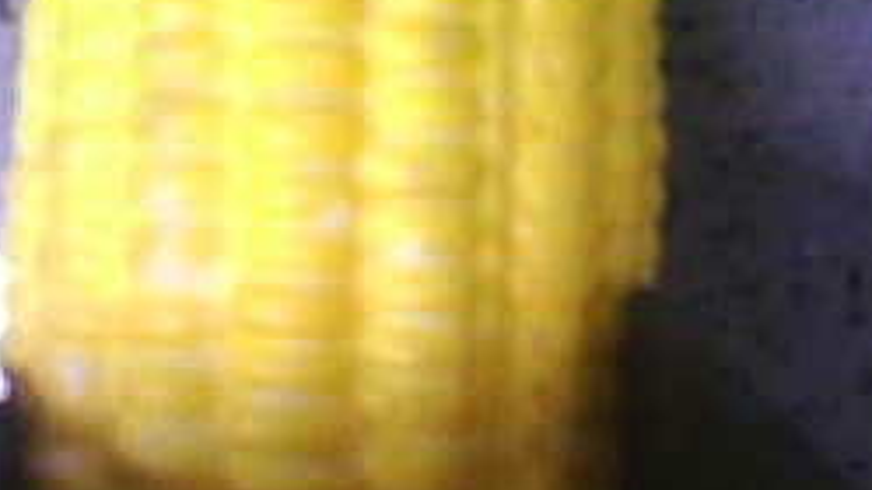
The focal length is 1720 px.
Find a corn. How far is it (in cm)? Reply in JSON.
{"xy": [334, 173], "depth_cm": 10.7}
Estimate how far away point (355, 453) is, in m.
0.10
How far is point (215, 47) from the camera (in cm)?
10.9
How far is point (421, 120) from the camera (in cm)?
10.7
